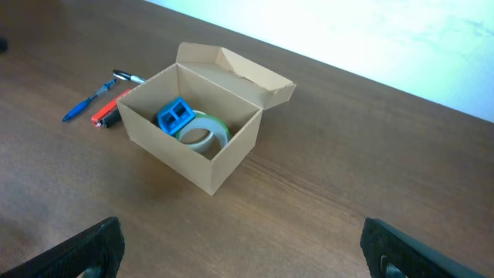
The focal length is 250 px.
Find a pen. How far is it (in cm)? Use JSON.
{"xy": [81, 106], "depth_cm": 49.4}
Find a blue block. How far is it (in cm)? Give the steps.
Position in the image: (175, 114)
Endpoints: (161, 127), (188, 105)
Size in the image = √((188 - 161)² + (127 - 105)²) = 35 px
Actual size ≈ 5.5 cm
Depth = focal length × actual size / size in the image = 250 × 5.5 / 35 = 39.3 cm
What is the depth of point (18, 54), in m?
0.586
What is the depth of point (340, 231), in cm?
40.1
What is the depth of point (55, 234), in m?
0.353
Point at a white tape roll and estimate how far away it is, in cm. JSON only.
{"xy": [204, 122], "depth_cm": 42.0}
